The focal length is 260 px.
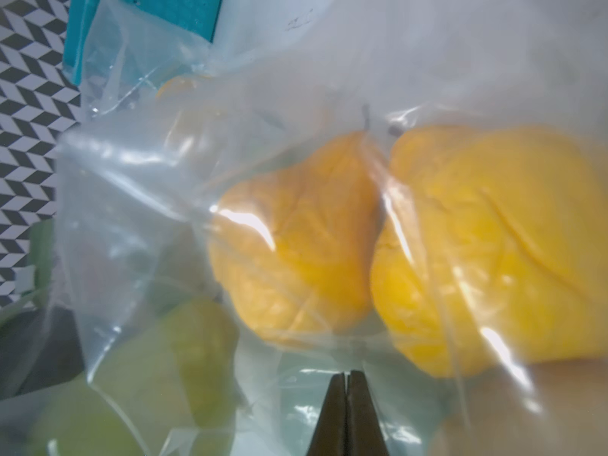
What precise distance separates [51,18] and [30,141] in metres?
0.19

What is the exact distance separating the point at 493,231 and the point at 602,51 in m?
0.08

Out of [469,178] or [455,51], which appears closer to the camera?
[469,178]

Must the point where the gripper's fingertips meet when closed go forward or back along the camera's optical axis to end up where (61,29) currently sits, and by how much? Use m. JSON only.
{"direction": "forward", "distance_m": 0.383}

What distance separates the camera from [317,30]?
0.605 feet

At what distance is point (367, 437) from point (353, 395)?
1.4cm

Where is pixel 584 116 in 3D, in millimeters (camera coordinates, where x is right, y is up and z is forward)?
(96, 36, 80)

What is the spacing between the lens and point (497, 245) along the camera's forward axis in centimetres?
5.8

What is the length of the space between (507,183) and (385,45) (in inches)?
4.69

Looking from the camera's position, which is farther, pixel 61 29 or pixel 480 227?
pixel 61 29

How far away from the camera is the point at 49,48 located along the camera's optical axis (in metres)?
0.47

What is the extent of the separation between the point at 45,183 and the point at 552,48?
698 mm

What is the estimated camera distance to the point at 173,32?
0.28 metres

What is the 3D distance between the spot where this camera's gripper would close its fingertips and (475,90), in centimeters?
12.7

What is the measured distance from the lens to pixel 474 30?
111 mm

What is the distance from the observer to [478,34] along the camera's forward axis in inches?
4.30

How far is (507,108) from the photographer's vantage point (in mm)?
97

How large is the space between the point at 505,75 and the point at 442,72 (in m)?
0.03

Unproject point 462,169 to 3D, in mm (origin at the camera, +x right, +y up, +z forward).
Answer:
(44, 15, 68)

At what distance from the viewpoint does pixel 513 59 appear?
0.323 ft

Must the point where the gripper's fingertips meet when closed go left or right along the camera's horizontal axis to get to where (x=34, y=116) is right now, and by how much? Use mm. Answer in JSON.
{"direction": "left", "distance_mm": 469}

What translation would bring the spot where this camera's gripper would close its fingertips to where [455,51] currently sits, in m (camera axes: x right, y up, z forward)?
(0.058, 0.130, 0.023)

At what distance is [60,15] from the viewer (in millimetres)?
471

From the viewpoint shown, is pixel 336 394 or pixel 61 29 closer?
pixel 336 394

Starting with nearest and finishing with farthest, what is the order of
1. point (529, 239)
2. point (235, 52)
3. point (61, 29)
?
1. point (529, 239)
2. point (235, 52)
3. point (61, 29)

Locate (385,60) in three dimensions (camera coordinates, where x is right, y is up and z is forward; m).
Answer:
(0.046, 0.087, 0.141)

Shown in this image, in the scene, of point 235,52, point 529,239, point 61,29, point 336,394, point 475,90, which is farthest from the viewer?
point 61,29
